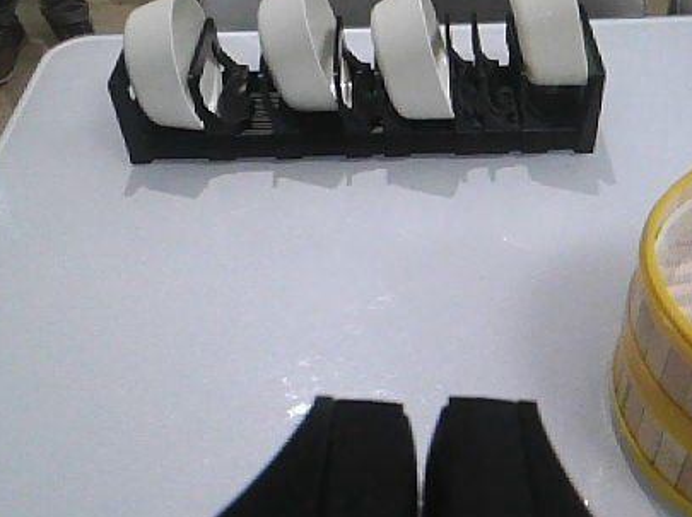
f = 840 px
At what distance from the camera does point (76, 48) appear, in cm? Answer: around 89.2 cm
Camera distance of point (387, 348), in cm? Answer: around 57.1 cm
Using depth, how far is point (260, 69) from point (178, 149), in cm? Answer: around 10.8 cm
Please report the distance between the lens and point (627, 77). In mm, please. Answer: around 786 mm
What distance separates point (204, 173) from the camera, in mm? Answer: around 727 mm
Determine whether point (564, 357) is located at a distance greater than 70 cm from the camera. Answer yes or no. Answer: no
